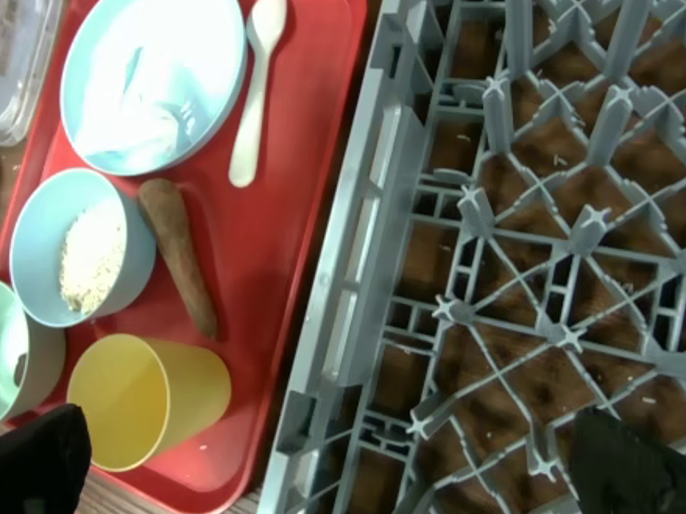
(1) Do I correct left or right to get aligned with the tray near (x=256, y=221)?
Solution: left
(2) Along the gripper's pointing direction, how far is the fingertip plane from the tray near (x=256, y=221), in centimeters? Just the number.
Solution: 27.0
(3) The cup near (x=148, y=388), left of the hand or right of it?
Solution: left
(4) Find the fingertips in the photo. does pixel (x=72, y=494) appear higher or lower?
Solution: lower
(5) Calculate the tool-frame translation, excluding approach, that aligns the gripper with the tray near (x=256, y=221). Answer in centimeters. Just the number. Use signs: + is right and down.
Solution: [-5.4, 6.5]
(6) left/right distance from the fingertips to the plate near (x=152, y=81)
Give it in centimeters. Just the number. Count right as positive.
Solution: -15.2
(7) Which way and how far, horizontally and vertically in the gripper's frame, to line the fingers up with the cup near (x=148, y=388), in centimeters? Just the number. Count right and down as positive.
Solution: [-12.5, 16.3]
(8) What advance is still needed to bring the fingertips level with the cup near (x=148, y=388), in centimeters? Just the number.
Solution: 20.3
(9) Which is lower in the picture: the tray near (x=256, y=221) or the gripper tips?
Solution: the gripper tips
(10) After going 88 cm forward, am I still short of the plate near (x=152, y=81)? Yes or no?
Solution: no
